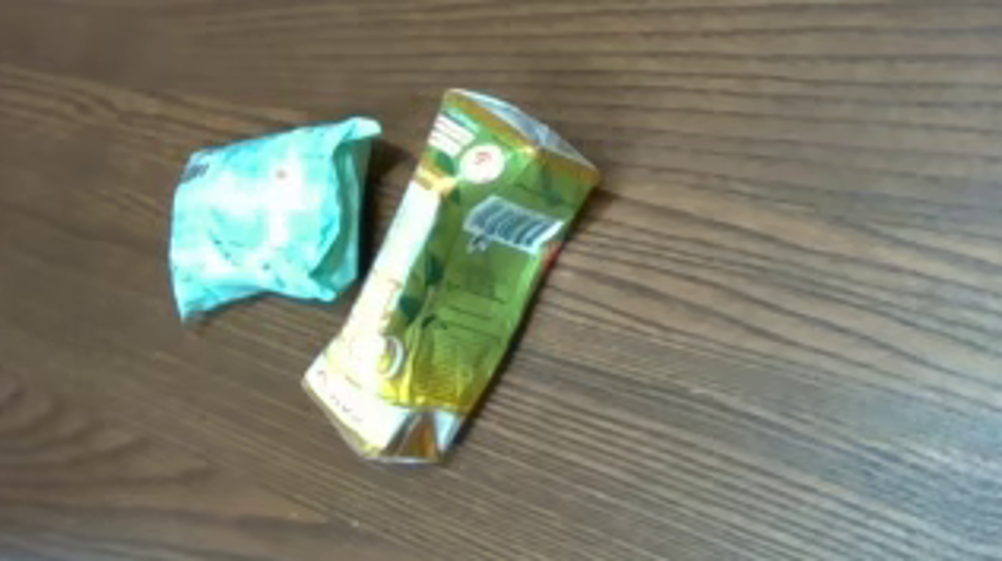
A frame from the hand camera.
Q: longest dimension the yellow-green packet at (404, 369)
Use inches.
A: around 5.3 in
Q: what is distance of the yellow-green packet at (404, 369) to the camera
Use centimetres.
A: around 36.7 cm
